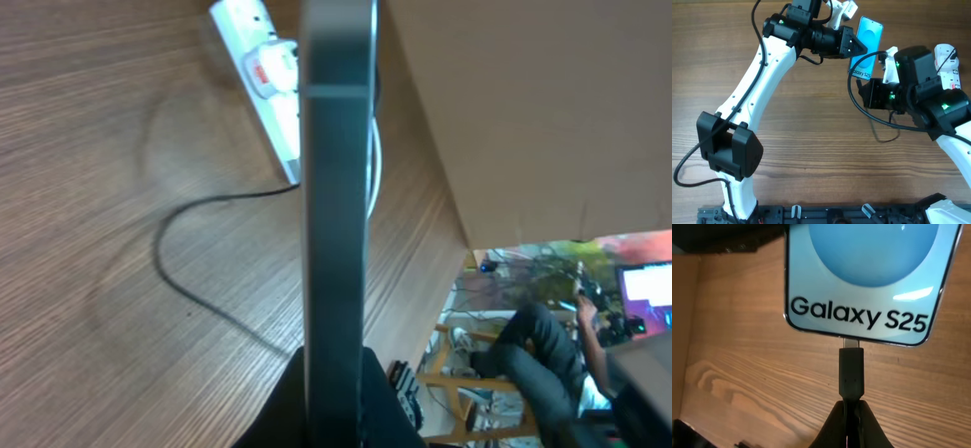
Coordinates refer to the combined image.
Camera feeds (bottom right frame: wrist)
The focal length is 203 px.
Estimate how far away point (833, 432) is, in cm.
6.4
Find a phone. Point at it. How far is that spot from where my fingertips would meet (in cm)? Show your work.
Where the fingertips would meet: at (851, 409), depth ≈ 9.5 cm
Phone: at (869, 273), depth ≈ 8.7 cm
Forward = object depth - fingertip depth = 8.7 - 9.5 = -0.8 cm
Right of the fingertips ≈ 0.8 cm
Down from the fingertips ≈ -6.1 cm
Straight-line distance = √(forward² + right² + down²) = √((-0.8)² + 0.8² + (-6.1)²) = 6.2 cm
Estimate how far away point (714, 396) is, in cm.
62.7
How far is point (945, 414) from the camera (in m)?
0.29
